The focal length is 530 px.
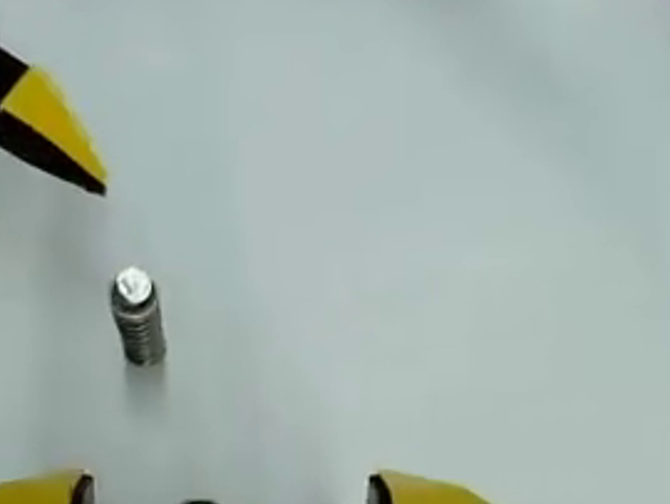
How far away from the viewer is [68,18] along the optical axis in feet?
0.936

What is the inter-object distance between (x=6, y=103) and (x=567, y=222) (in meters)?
0.291

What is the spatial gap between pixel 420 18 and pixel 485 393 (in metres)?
0.274

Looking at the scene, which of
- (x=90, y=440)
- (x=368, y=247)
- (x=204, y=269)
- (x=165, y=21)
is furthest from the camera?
(x=165, y=21)

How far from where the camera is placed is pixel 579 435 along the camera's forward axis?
22.6 centimetres

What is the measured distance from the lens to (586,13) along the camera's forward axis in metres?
0.467

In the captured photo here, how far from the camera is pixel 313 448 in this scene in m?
0.194

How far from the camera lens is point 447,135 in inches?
11.92

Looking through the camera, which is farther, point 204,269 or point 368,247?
point 368,247

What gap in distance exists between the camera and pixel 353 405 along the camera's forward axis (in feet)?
0.677

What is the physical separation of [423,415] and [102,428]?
0.128m

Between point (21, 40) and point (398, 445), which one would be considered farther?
point (21, 40)

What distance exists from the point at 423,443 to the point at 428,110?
0.194 meters

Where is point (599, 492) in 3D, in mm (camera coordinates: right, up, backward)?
(135, -112, -214)

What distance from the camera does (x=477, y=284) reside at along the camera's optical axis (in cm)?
25.3

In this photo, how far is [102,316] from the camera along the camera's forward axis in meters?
0.197

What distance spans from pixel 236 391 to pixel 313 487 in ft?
0.159

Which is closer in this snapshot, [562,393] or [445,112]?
[562,393]

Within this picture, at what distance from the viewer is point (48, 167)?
0.520 feet

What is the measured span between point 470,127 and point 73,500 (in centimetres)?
29.2

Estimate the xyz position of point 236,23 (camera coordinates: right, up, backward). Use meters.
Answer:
(-0.058, 0.148, -0.313)

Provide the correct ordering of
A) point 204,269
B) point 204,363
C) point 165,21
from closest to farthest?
1. point 204,363
2. point 204,269
3. point 165,21

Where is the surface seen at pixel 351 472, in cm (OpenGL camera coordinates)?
(0.9, -8.5, -19.2)
